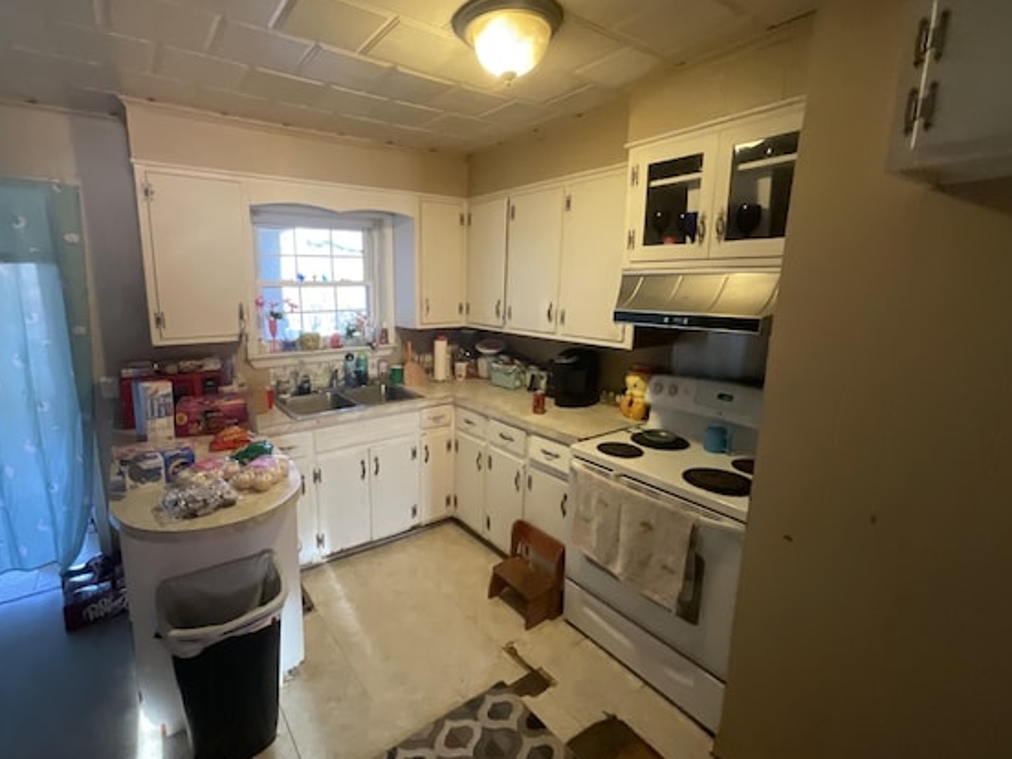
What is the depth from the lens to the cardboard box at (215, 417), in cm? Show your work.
Edge pixels: (174, 418), (248, 411)
Physical size across the view ≈ 37.7 cm
Size in pixels = √((248 - 174)² + (418 - 411)²) = 74 px
Focal length ≈ 470 px
Distance = focal length · physical size / size in pixels = 470 · 37.7 / 74 = 239.4 cm
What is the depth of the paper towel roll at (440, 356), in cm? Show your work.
Edge pixels: (442, 336), (441, 381)
Physical size across the view ≈ 33.6 cm
Size in pixels = √((442 - 441)² + (381 - 336)²) = 45 px
Distance = focal length · physical size / size in pixels = 470 · 33.6 / 45 = 350.9 cm
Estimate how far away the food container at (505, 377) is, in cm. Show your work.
Edge pixels: (488, 375), (525, 375)
Physical size across the view ≈ 25.5 cm
Size in pixels = 525 - 488 = 37 px
Distance = focal length · physical size / size in pixels = 470 · 25.5 / 37 = 323.9 cm
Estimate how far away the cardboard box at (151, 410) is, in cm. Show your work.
Edge pixels: (152, 380), (157, 441)
Physical size across the view ≈ 29.5 cm
Size in pixels = √((157 - 152)² + (441 - 380)²) = 61 px
Distance = focal length · physical size / size in pixels = 470 · 29.5 / 61 = 227.3 cm
